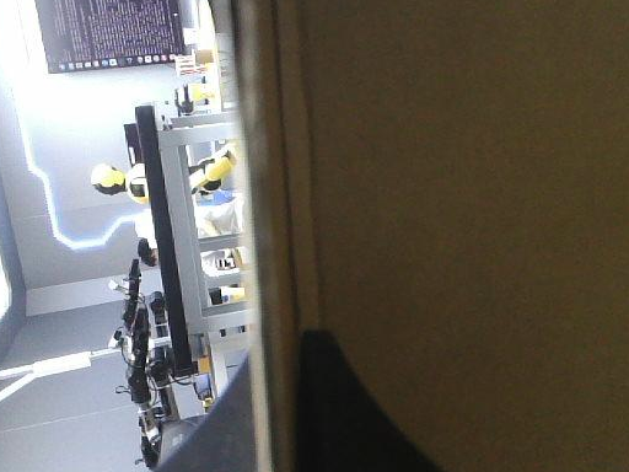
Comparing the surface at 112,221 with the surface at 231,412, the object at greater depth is the surface at 112,221.
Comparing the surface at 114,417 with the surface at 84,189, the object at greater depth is the surface at 84,189.
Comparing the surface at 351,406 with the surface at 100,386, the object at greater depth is the surface at 100,386.
